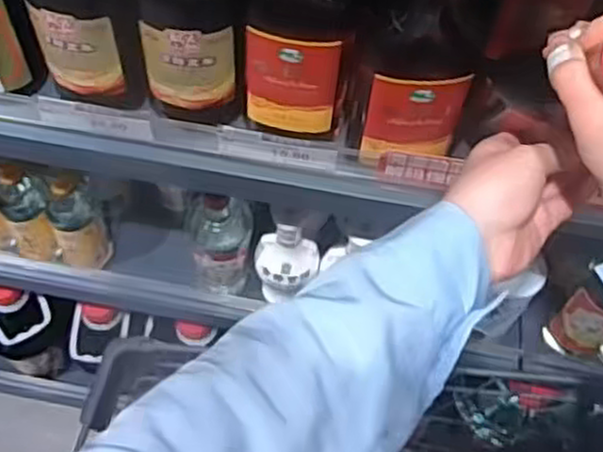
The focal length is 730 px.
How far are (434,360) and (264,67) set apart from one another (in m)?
0.273

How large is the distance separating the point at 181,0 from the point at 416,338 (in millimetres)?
300

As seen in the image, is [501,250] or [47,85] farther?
[47,85]

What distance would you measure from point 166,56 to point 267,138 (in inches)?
4.16

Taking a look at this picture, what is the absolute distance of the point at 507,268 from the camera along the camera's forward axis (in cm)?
41.8

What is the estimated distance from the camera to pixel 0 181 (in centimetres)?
80.1

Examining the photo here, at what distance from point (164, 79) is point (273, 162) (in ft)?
0.373

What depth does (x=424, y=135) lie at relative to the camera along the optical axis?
0.563 m

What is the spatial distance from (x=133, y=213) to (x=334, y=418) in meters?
0.675

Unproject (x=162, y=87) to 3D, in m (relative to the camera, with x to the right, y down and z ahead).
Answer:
(-0.115, -0.117, 0.592)

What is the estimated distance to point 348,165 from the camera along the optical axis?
24.12 inches

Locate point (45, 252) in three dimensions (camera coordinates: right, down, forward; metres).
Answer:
(-0.312, 0.028, 0.897)

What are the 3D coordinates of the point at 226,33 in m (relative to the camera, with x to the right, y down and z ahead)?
(-0.058, -0.151, 0.549)

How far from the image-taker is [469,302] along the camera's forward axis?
0.404 m

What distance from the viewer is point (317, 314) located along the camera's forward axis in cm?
37.1

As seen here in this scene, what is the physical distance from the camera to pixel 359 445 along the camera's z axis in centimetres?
36.0

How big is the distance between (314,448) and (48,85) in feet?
1.430

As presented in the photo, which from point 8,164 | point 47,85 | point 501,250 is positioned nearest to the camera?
point 501,250

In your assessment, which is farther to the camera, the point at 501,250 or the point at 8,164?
the point at 8,164

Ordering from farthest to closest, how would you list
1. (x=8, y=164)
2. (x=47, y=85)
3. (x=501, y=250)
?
(x=8, y=164)
(x=47, y=85)
(x=501, y=250)

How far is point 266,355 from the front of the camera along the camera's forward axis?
357 millimetres

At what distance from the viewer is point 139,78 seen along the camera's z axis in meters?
0.600
